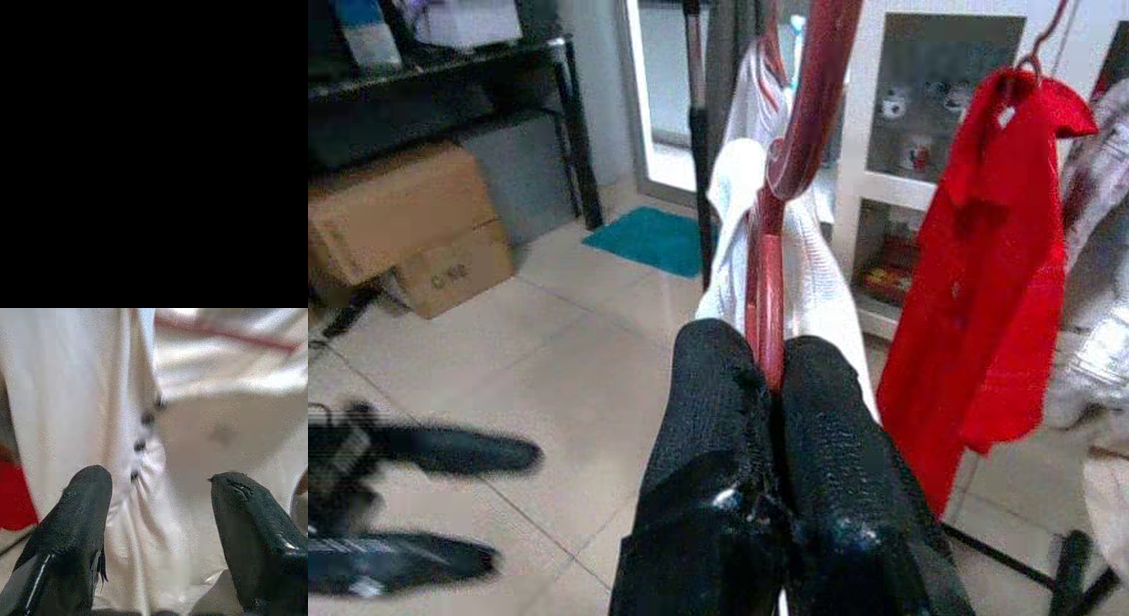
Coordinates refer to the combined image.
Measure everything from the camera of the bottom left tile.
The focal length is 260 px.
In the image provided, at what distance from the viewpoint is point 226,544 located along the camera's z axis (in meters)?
0.084

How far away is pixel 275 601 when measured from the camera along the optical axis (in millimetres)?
63

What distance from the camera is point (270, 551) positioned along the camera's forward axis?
2.42 inches

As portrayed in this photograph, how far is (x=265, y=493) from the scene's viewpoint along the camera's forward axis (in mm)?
78

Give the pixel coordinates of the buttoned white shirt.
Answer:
[144, 424]

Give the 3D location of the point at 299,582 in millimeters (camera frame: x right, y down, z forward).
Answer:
(33, 27, 60)

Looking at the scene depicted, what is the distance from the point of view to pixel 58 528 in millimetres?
63

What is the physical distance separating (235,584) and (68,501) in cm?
5.4

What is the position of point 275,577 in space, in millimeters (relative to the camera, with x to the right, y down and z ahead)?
(28, 27, 61)

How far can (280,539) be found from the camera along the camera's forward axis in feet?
0.206

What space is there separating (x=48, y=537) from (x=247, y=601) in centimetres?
5.4

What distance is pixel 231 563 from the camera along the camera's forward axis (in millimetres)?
79

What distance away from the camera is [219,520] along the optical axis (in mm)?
90
